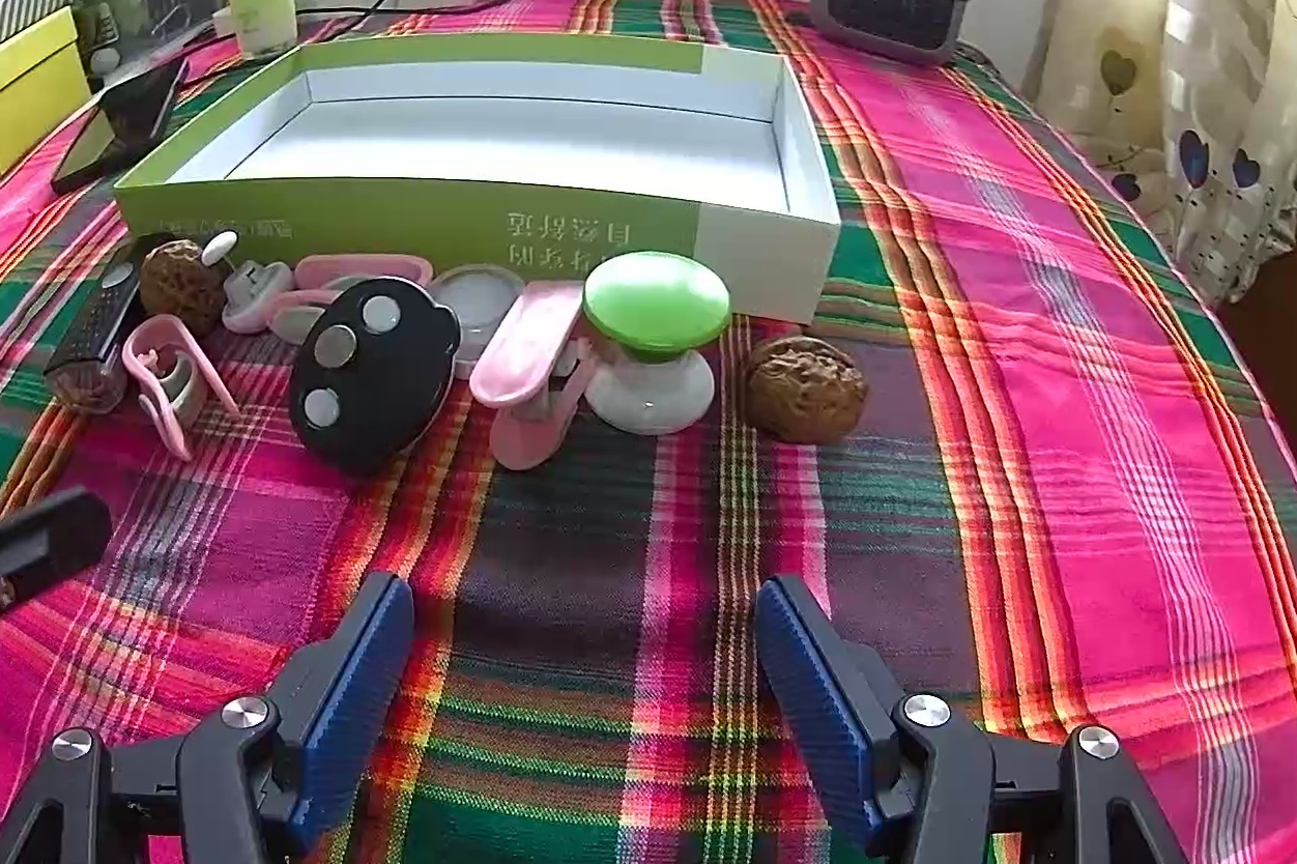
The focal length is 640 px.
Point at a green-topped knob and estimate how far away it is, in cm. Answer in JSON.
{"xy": [661, 305], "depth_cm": 13.6}
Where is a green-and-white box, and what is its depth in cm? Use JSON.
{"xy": [545, 155], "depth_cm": 23.7}
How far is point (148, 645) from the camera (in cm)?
11.3
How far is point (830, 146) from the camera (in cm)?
25.5
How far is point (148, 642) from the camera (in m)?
0.113
